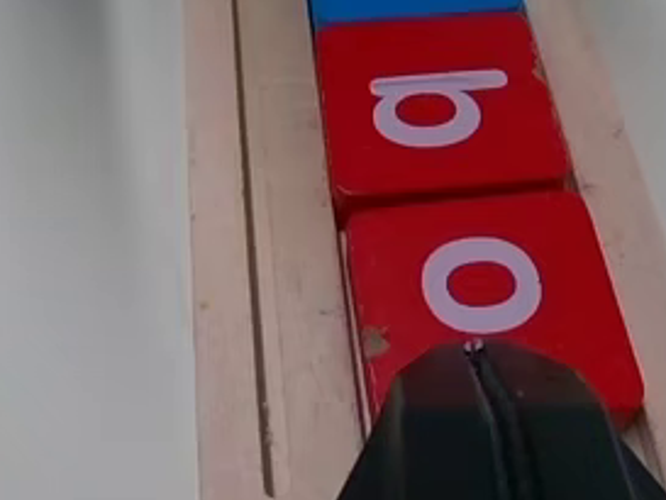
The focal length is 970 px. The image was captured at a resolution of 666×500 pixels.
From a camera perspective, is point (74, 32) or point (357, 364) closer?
point (357, 364)

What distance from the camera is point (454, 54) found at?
131mm

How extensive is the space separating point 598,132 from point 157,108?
6.5 centimetres

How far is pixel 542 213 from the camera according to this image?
116 millimetres

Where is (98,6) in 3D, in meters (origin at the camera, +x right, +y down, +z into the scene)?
(-0.038, -0.039, 0.159)

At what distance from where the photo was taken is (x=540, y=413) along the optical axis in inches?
2.90

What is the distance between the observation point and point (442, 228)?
4.52 inches

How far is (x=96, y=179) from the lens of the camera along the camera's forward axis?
14.1cm

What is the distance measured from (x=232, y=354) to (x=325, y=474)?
22 mm

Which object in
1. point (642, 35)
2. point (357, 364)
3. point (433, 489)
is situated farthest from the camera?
point (642, 35)

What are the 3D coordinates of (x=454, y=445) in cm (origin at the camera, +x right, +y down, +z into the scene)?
(0.9, 1.5, 7.1)

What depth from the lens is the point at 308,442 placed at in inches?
4.16

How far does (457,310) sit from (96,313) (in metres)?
0.050

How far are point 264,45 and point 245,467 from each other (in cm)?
6.4

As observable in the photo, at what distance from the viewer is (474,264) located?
0.111 m

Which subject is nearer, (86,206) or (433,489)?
(433,489)

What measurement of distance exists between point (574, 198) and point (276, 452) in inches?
1.84

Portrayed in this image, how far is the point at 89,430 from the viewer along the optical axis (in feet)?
0.393

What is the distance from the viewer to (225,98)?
138mm

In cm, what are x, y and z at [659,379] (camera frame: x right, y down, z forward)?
(4.0, 1.6, 11.5)

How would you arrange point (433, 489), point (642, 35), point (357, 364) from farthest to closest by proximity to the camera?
point (642, 35) → point (357, 364) → point (433, 489)

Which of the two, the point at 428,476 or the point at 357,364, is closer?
the point at 428,476
